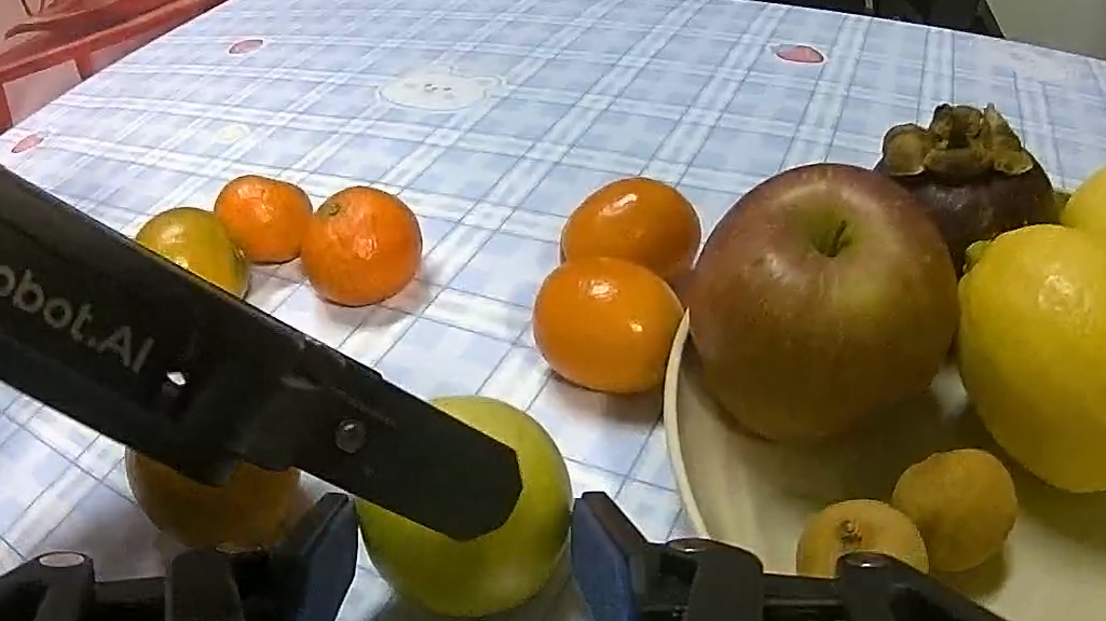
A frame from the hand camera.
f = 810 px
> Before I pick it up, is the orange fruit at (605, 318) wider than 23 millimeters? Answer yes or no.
Yes
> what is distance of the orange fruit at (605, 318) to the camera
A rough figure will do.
Approximately 205 millimeters
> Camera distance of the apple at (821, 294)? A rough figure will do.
Approximately 156 millimeters
